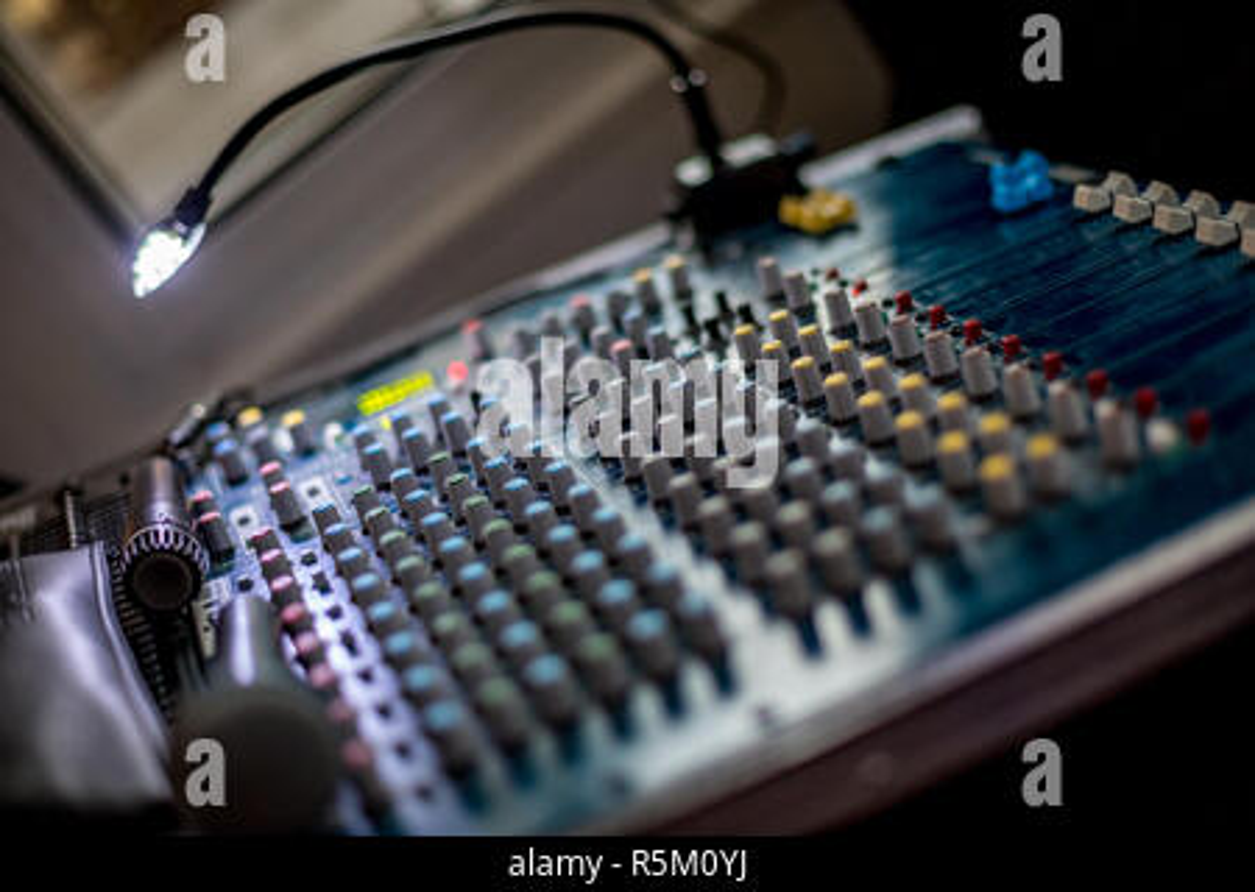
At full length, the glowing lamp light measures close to 4.8 cm.
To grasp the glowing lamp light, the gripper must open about 2.5 cm.
